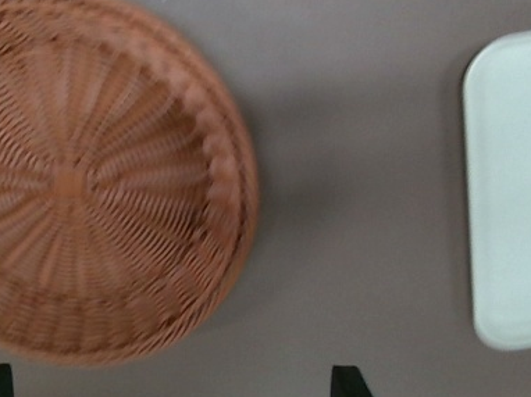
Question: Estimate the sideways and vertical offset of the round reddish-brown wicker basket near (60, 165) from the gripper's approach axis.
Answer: 11.2 cm to the left / 3.4 cm up

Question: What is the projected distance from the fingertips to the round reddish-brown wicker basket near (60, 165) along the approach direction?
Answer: 28.0 cm

